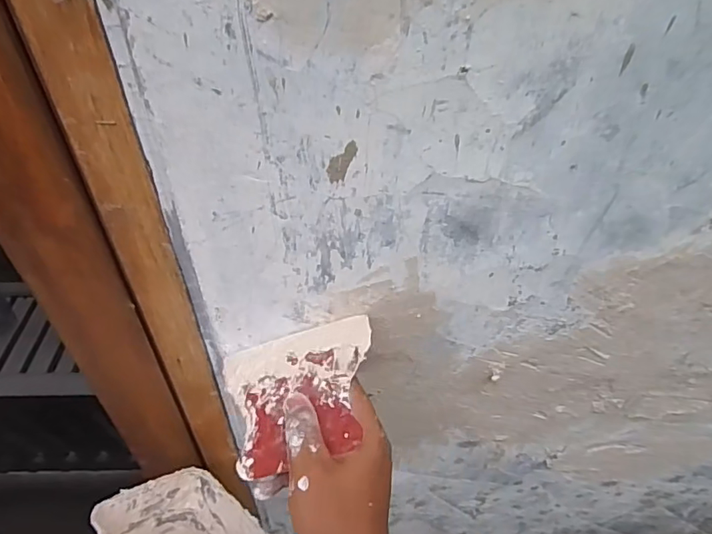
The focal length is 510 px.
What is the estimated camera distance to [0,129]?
280 millimetres

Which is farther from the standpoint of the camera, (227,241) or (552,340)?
(552,340)

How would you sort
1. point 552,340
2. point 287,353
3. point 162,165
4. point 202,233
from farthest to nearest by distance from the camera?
point 552,340
point 287,353
point 202,233
point 162,165

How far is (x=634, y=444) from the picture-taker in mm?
616

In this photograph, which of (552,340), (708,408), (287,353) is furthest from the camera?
(708,408)

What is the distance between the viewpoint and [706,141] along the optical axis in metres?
0.312

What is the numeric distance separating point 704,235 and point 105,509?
0.536 m

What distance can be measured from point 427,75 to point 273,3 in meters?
0.085

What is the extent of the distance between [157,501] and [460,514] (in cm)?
44.3

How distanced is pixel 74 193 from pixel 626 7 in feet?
1.060

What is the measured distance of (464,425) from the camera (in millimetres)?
547

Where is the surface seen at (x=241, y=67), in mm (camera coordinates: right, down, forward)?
(-58, -101, 256)

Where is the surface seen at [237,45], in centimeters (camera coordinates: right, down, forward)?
(-5.8, -10.8, 24.8)

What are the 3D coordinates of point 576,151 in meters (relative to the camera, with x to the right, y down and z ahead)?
(0.135, -0.070, 0.310)

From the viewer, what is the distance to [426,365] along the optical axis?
18.28 inches

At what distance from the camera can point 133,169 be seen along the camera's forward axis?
11.47 inches

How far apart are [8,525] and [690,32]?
140.8cm

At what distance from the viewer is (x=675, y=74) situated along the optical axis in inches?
10.98

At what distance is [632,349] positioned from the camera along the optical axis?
0.469 m

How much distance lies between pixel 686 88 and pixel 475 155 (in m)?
0.121

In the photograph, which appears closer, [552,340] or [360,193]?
[360,193]

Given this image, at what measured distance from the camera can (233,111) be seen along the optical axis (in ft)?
0.894

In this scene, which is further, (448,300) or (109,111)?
(448,300)
